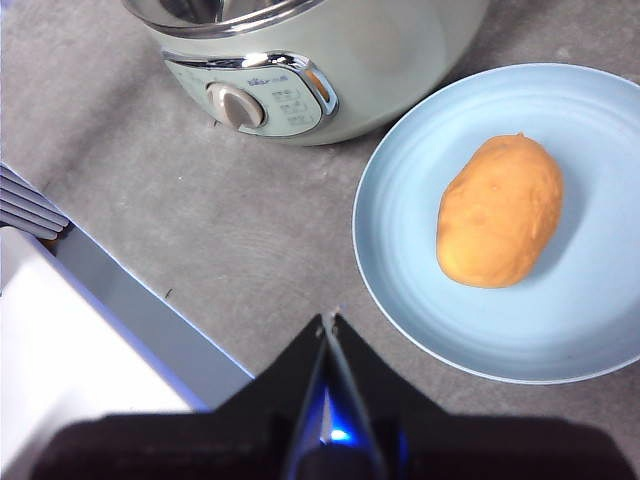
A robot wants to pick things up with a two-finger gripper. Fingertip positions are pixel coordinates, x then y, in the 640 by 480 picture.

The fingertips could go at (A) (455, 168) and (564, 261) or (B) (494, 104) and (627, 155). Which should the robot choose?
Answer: A

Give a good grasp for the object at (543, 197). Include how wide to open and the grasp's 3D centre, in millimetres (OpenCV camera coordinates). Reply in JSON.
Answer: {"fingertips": [[437, 188], [571, 248]], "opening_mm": 82, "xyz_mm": [100, -13, 263]}

